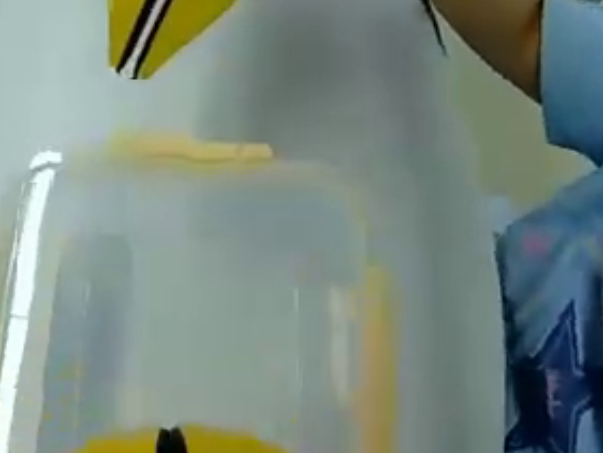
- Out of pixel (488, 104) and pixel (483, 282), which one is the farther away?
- pixel (488, 104)
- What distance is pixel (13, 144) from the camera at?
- 21.7 centimeters
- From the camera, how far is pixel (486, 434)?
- 23.0 centimeters
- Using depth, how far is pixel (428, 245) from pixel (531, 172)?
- 136.2 centimeters
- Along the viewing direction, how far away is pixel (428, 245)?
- 26.3 centimeters
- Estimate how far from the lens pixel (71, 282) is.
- 20.0 centimeters
